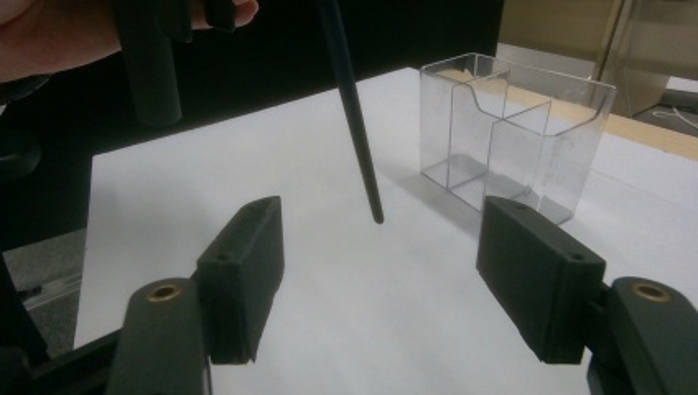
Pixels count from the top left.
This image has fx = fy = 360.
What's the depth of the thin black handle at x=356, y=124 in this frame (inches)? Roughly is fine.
I'd estimate 6 inches.
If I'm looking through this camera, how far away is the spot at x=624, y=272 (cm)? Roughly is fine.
23 centimetres or so.
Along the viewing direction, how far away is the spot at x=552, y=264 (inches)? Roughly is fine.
3 inches or so.
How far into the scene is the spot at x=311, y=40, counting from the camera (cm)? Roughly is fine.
Approximately 105 centimetres.
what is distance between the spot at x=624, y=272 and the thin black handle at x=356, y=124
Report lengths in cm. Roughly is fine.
Somewhere around 21 centimetres.
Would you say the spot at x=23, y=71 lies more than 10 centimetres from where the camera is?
Yes
